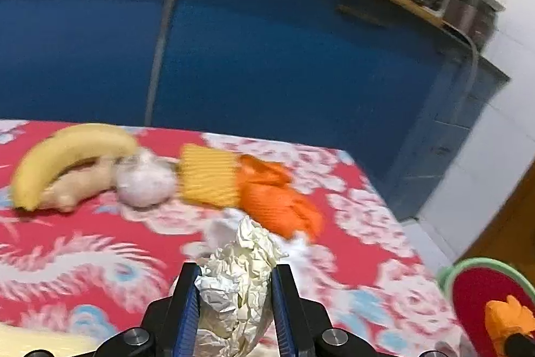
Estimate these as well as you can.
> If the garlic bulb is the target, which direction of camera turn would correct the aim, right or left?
left
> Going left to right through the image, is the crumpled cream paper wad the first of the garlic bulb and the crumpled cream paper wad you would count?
no
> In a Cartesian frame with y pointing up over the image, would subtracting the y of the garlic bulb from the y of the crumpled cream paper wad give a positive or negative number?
negative
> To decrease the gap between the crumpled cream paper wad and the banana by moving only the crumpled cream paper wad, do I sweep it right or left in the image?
left
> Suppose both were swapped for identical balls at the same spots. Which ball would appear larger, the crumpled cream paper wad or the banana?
the crumpled cream paper wad
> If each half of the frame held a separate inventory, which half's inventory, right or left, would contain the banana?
left
